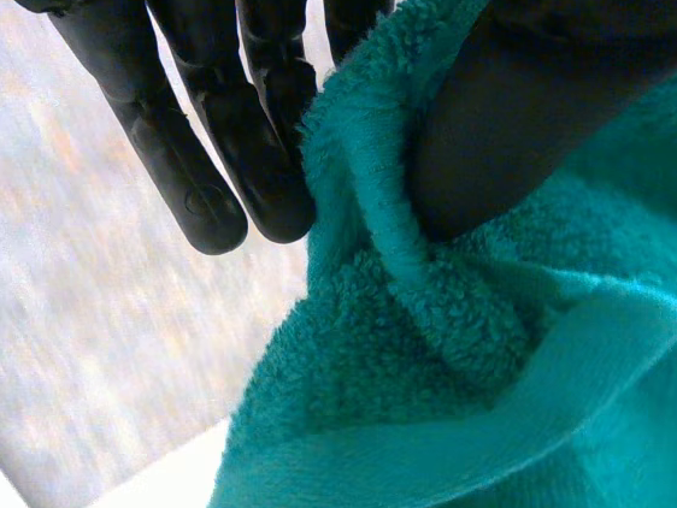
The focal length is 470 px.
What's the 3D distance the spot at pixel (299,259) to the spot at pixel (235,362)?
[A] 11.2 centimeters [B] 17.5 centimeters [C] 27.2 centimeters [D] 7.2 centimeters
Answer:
B
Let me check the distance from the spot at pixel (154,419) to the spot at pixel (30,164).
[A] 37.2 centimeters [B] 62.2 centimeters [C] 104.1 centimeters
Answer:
A
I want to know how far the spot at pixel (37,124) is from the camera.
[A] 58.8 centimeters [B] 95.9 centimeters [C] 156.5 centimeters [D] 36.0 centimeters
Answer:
A
